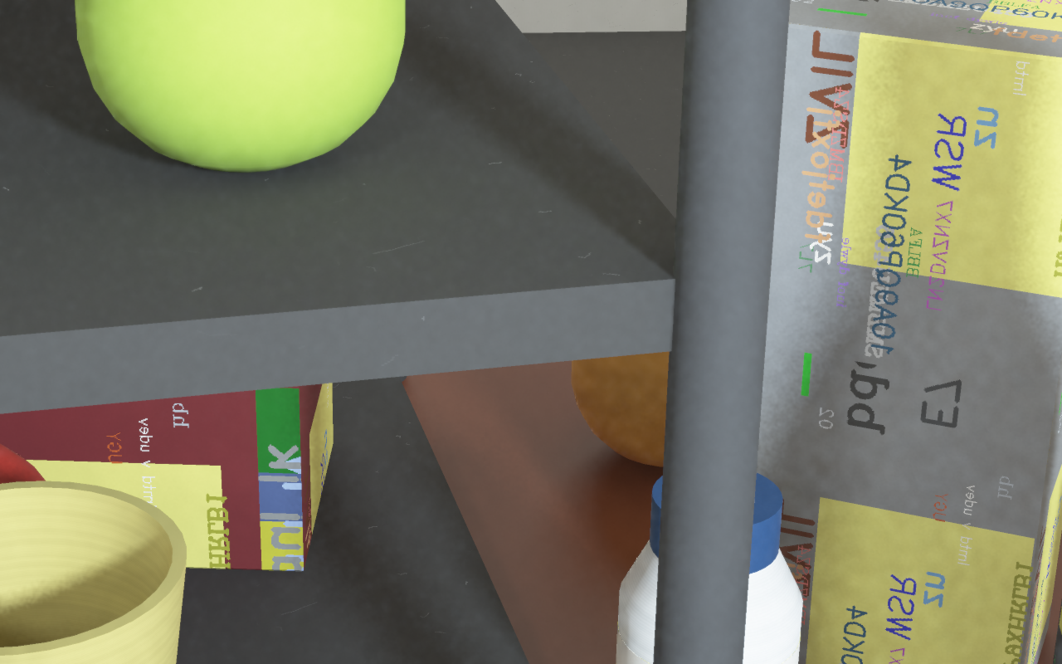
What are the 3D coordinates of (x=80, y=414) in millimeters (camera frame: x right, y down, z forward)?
(-121, 22, 597)

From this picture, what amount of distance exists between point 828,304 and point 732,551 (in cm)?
13.2

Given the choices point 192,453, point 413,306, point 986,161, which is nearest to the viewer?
point 413,306

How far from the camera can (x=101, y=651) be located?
0.44 meters

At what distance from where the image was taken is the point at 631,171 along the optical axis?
444mm

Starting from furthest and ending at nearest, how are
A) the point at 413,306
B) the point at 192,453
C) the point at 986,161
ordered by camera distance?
the point at 192,453, the point at 986,161, the point at 413,306

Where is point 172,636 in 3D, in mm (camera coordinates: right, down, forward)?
(-75, 64, 466)

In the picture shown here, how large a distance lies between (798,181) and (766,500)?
0.08m

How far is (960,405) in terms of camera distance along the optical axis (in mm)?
530

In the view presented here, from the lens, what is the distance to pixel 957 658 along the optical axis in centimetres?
55.7

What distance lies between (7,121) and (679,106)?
11.099ft

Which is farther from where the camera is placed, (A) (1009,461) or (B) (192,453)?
(B) (192,453)

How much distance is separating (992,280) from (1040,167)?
0.099 feet

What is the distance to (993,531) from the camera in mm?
540

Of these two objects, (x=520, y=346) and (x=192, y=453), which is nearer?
(x=520, y=346)

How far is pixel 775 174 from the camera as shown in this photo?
1.265 feet

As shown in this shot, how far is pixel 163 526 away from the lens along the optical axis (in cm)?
48.0

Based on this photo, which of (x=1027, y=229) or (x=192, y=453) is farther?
(x=192, y=453)

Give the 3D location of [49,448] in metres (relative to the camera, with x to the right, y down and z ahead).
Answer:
(-0.131, 0.032, 0.602)

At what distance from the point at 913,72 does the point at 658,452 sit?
212mm

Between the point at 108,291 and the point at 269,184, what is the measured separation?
57 millimetres

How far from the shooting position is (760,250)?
0.39 m

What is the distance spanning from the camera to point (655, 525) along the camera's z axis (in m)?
0.51
